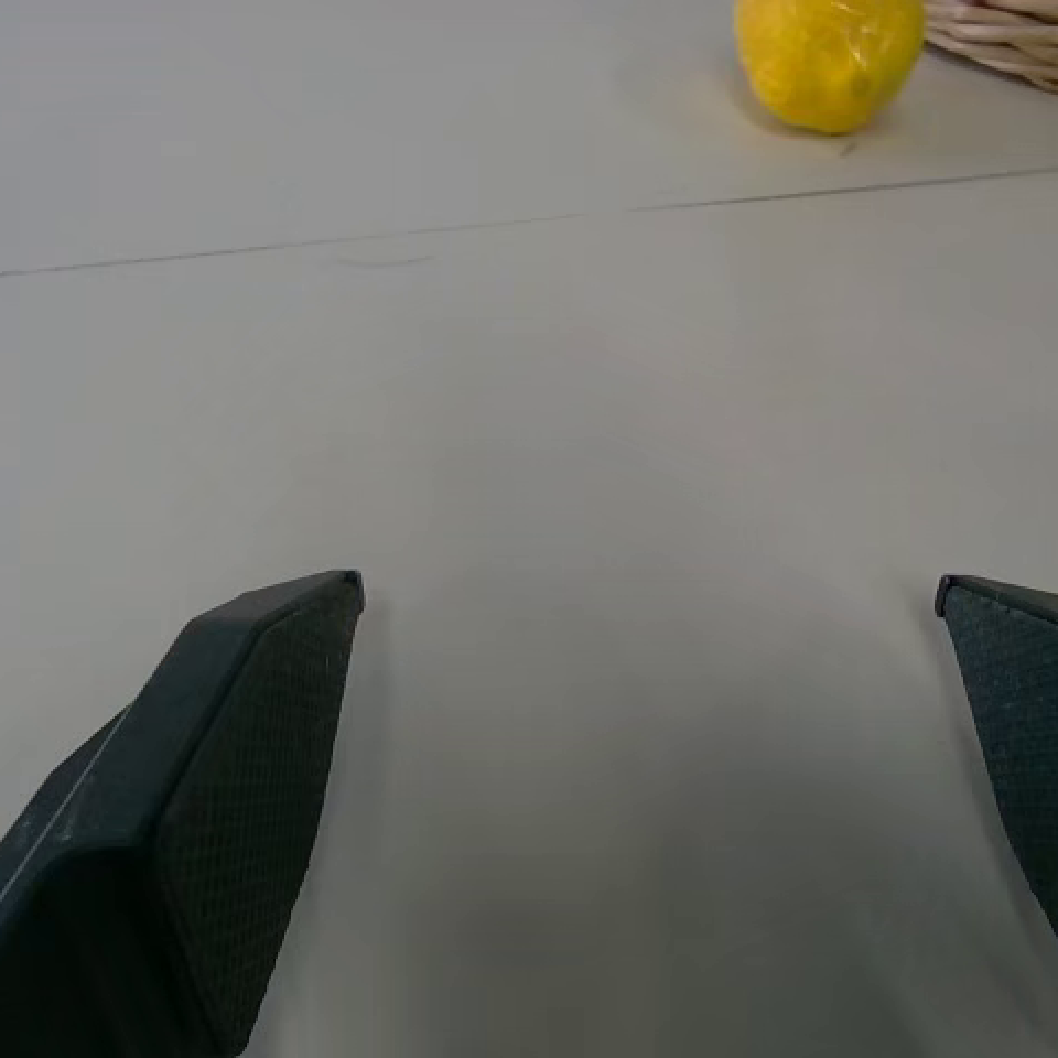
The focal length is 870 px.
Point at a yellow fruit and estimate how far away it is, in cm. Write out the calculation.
Location: (827, 54)
Edge pixels: (743, 68), (911, 68)
Apparent span = 911 - 743 = 168 px
Actual span ≈ 4.4 cm
Distance = focal length * actual span / apparent span = 870 * 4.4 / 168 = 22.8 cm
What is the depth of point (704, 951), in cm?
8.8
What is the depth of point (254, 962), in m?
0.069
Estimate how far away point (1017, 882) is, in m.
0.092
